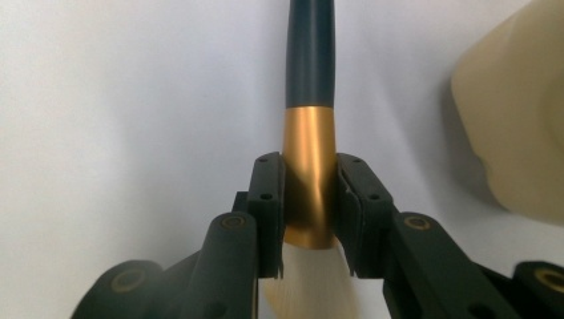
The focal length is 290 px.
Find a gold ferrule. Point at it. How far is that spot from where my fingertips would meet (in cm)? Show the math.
Where the fingertips would meet: pixel (304, 175), depth ≈ 11.2 cm
Gold ferrule: pixel (307, 152), depth ≈ 8.7 cm
Forward = object depth − fingertip depth = 8.7 − 11.2 = -2.5 cm
Right of the fingertips ≈ -0.1 cm
Down from the fingertips ≈ -0.9 cm
Straight-line distance = √(forward² + right² + down²) = √((-2.5)² + (-0.1)² + (-0.9)²) = 2.7 cm
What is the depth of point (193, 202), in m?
0.141
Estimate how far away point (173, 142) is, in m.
0.143
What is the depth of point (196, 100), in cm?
14.4
